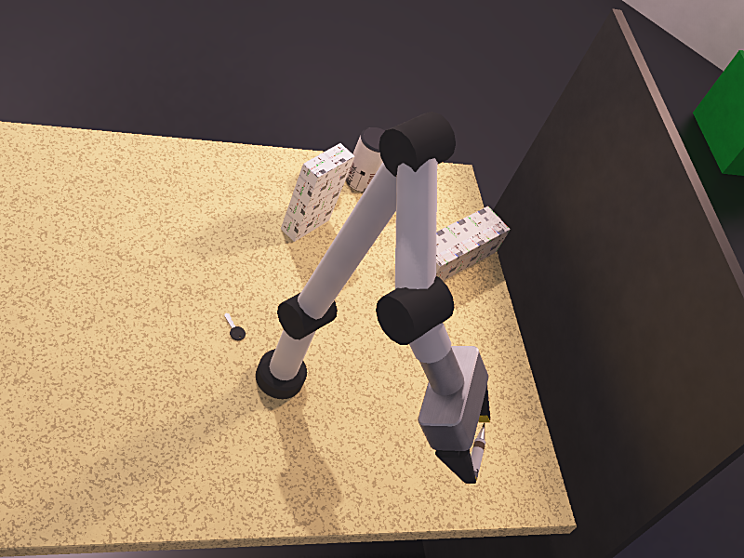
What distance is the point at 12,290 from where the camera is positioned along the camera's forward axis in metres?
1.590

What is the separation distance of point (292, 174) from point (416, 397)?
20.60 inches

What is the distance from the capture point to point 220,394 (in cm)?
158.7

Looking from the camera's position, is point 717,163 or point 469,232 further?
point 717,163

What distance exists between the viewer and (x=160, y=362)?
62.63 inches

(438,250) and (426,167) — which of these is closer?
(426,167)

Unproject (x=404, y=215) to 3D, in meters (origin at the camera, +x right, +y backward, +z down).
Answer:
(0.037, -1.133, -0.073)

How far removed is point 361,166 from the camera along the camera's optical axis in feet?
6.226

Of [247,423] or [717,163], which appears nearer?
[247,423]

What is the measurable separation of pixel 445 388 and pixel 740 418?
515 millimetres

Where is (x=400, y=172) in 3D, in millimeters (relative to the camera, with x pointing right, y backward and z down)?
(33, -1146, -124)

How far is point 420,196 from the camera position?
1.131 m

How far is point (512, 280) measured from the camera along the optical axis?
7.036ft

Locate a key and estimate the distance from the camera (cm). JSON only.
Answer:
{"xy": [234, 329], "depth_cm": 166.6}

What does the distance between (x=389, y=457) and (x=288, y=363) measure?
230mm

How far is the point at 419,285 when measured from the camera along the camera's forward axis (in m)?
1.116

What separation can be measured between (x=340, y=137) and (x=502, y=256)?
4.339 feet

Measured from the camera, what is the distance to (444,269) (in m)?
1.822
